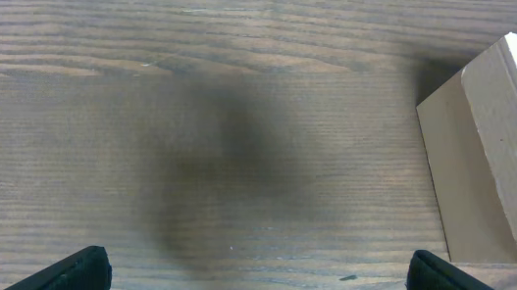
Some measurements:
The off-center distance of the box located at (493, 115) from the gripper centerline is 15.1 centimetres right.
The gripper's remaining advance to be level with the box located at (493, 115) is 11.9 centimetres.
